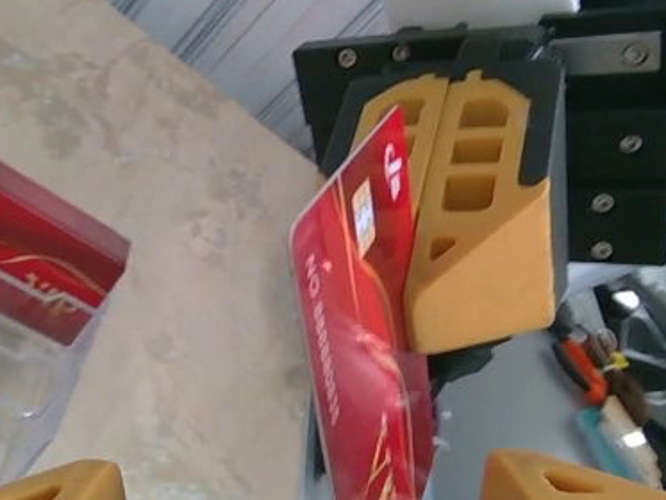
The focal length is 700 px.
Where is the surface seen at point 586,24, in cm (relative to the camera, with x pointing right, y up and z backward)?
(6.3, 5.7, -17.6)

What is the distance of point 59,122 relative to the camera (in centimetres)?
48.9

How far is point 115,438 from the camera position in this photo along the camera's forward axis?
1.257 feet

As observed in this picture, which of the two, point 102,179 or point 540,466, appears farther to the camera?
point 102,179

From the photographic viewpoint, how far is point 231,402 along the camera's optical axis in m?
0.463

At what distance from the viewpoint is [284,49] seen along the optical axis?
71.7cm

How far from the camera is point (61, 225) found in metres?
0.332

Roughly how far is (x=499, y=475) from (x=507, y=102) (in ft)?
0.301

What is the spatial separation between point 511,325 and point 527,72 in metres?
0.059

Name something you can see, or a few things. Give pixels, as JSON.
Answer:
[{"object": "card", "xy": [356, 397]}]

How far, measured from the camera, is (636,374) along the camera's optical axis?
1.145 m

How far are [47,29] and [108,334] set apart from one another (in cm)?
27.1

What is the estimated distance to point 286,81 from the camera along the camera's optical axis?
2.434 feet

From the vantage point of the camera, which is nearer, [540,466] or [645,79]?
[540,466]

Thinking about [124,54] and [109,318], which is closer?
[109,318]

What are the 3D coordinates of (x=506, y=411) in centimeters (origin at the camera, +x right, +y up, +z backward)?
(17.8, -16.6, -73.5)

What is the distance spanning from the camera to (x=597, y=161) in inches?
7.34
